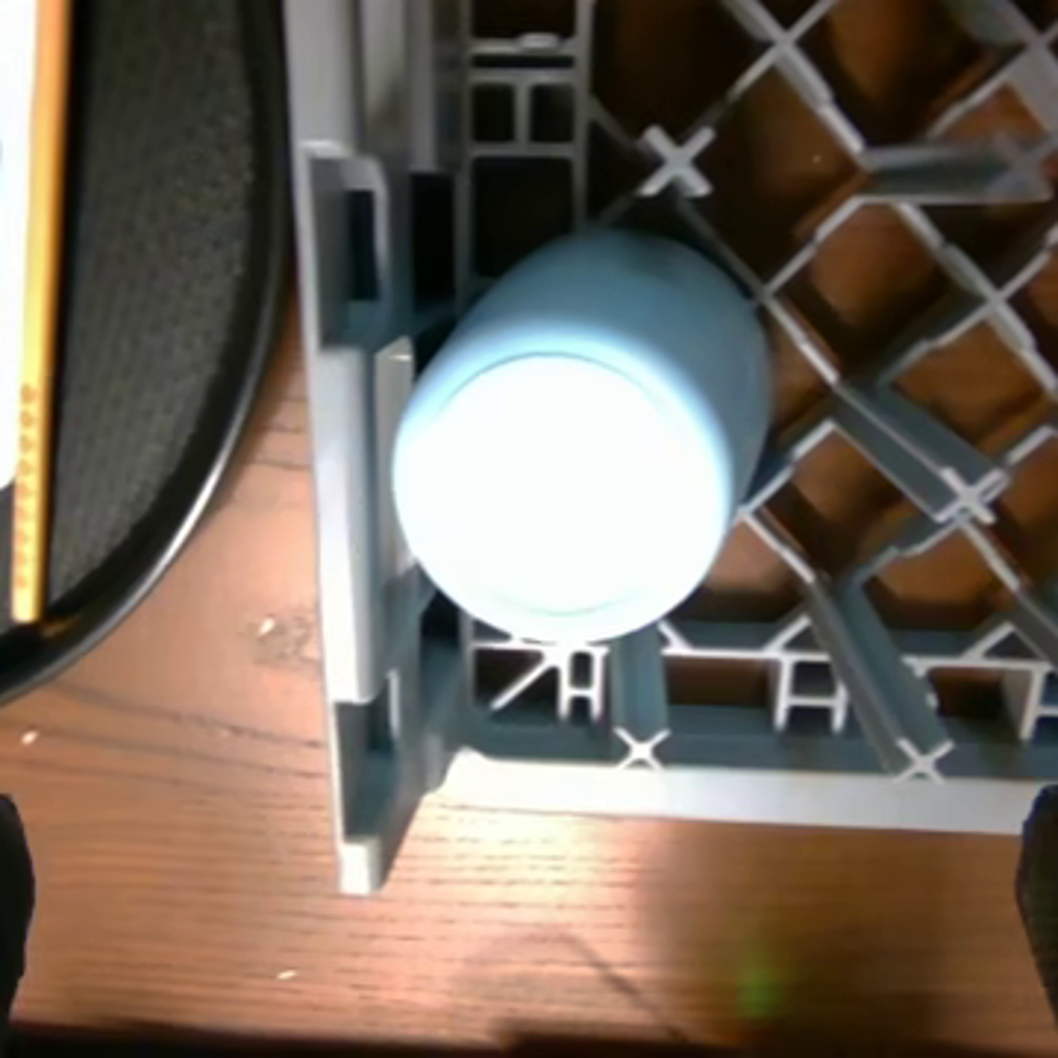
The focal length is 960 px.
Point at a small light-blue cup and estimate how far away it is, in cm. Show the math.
Location: (562, 433)
Edge pixels: (436, 359), (733, 507)
Size in pixels = √((733 - 436)² + (507 - 359)²) = 332 px
True size ≈ 5.3 cm
Distance = focal length × true size / size in pixels = 960 × 5.3 / 332 = 15.3 cm
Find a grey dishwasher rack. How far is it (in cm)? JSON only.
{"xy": [927, 733], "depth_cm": 18.0}
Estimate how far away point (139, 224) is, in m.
0.244
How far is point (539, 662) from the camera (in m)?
0.263
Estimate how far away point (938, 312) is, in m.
0.233
